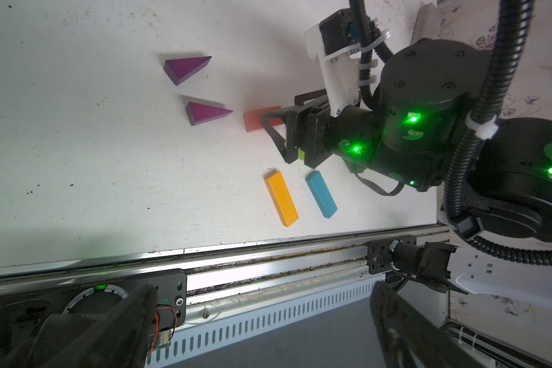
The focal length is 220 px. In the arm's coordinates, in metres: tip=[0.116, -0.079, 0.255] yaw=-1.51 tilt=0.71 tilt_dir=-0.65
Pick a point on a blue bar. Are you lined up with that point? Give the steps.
Blue bar: pixel (315, 180)
Spot straight below the gripper: (178, 216)
Offset right in the image ~ 0.247 m
Offset up in the image ~ 0.047 m
Image right, in the arm's axes = (cos(yaw), sin(yaw)) = (cos(-1.51), sin(-1.51)) = (0.061, -0.998)
Image up, in the arm's axes = (-sin(yaw), cos(yaw)) = (0.998, 0.061)
Move = offset right * image right + offset up * image up = 0.247 * (0.061, -0.998) + 0.047 * (0.998, 0.061) = (0.062, -0.244) m
Goal = tip + move = (0.116, -0.079) + (0.062, -0.244) = (0.178, -0.323) m
Distance to move = sqrt(0.062**2 + (-0.244)**2) = 0.252 m
Lined up (within 0.02 m)? 0.252 >= 0.02, so no
